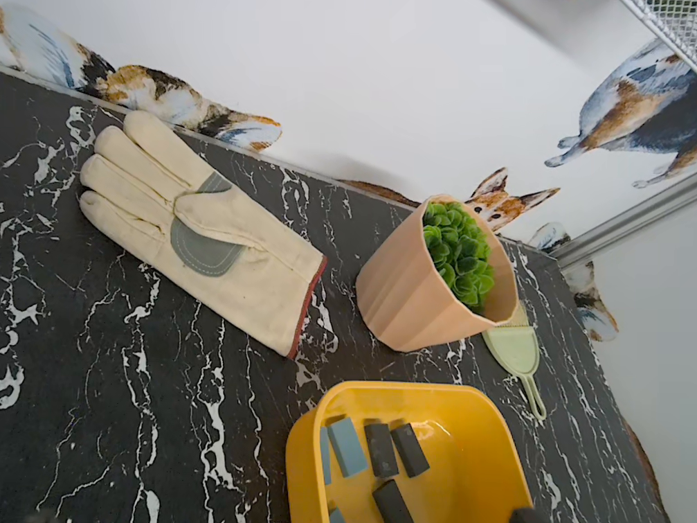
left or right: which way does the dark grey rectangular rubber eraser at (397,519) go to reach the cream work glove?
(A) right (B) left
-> B
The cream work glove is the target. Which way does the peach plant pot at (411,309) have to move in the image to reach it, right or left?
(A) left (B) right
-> A
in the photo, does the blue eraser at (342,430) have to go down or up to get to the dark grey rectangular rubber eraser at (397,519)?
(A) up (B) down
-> B
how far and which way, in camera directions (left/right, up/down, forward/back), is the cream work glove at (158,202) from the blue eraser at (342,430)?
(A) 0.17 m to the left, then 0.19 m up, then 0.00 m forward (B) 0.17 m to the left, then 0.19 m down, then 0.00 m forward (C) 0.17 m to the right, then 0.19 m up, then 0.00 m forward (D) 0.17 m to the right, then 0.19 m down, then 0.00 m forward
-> A
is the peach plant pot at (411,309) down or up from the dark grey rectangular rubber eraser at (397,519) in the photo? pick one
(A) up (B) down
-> A
